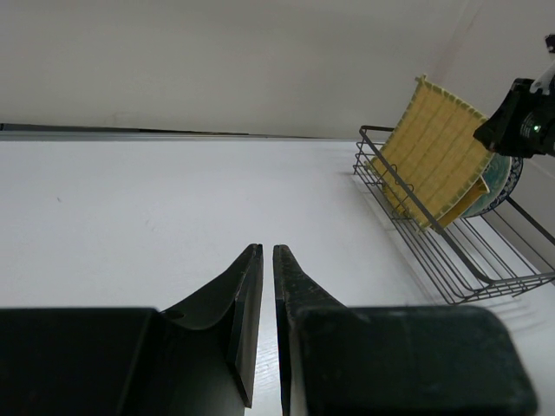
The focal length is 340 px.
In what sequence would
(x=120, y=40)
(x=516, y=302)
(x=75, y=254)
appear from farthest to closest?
(x=516, y=302) → (x=120, y=40) → (x=75, y=254)

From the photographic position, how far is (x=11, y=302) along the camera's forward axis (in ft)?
1.246

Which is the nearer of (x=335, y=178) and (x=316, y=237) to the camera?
(x=316, y=237)

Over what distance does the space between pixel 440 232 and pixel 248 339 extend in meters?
0.557

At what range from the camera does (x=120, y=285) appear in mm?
432

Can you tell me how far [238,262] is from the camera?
0.401ft

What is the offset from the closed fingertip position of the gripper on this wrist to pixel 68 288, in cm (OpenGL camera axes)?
(-25.2, -7.6, -26.1)

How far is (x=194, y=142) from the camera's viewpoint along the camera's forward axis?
0.706 metres

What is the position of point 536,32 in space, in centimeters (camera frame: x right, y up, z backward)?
(54.3, 38.2, -71.2)

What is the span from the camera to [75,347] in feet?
0.105

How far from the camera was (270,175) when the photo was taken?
697 millimetres

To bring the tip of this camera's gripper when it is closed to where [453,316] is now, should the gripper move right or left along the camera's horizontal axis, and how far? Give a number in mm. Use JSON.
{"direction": "right", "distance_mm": 23}

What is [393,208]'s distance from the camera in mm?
728

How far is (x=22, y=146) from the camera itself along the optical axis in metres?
0.563

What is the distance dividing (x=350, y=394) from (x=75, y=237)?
1.714ft

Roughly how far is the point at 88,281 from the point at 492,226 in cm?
87.2

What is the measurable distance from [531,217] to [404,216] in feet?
1.013

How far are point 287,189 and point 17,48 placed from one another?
499 millimetres

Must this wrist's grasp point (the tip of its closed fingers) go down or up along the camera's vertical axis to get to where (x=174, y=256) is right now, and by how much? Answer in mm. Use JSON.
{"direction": "down", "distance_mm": 47}

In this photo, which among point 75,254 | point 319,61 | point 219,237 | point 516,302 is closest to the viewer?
point 75,254

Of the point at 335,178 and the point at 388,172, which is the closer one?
the point at 388,172

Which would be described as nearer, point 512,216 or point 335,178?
point 335,178

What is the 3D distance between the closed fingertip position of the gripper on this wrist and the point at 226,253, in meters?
0.378

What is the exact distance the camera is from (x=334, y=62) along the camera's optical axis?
772 millimetres

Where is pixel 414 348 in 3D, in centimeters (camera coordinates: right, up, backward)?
(1.3, -1.3, -3.2)

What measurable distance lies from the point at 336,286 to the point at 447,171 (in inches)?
11.30

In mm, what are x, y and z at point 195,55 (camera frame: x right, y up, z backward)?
(-160, 300, -641)
